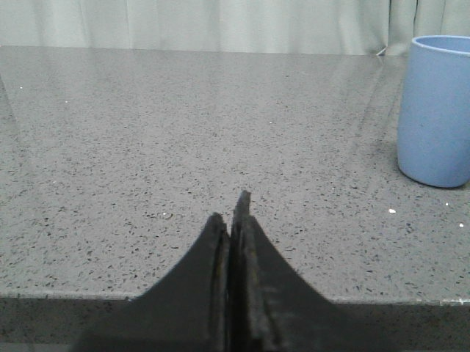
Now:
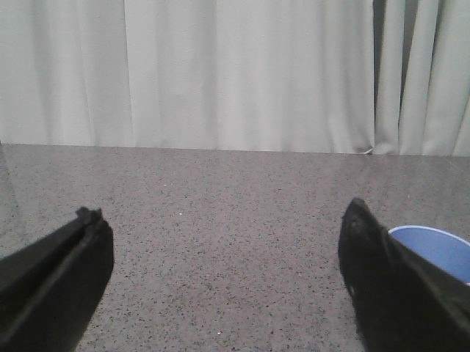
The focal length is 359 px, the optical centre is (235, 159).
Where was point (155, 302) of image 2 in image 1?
[156, 146]
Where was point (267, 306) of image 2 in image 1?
[276, 149]
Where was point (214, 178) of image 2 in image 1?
[217, 70]
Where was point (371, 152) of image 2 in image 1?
[384, 53]
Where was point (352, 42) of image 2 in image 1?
out of view
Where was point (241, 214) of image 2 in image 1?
[247, 93]
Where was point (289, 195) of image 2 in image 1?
[297, 81]
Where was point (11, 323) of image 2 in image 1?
on the gripper
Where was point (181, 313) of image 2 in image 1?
[184, 153]
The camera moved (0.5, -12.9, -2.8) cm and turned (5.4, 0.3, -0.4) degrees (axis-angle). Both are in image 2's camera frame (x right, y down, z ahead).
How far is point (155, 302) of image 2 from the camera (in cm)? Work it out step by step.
In image 1: (156, 146)
Lens distortion: small
With the camera's turn undone = (156, 146) rotated by (-5.4, -0.3, 0.4) degrees = (154, 179)
Parallax in y = 179 - 302 = -123 px
Pixels from centre = 179 - 159 = 20 px
Depth = (focal length * move down - pixels from centre * move ahead) / parallax = (359 * (-12.9) - 20 * (-2.8)) / (-123) = (-4631.1 - (-56)) / (-123) = -4575.1 / (-123) = 37.2 cm
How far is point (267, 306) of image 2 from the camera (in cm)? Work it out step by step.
In image 1: (276, 149)
Lens distortion: small
With the camera's turn undone = (276, 149) rotated by (-5.4, -0.3, 0.4) degrees = (274, 183)
Parallax in y = 183 - 306 = -123 px
Pixels from centre = 183 - 159 = 24 px
Depth = (focal length * move down - pixels from centre * move ahead) / parallax = (359 * (-12.9) - 24 * (-2.8)) / (-123) = (-4631.1 - (-67.2)) / (-123) = -4563.9 / (-123) = 37.1 cm
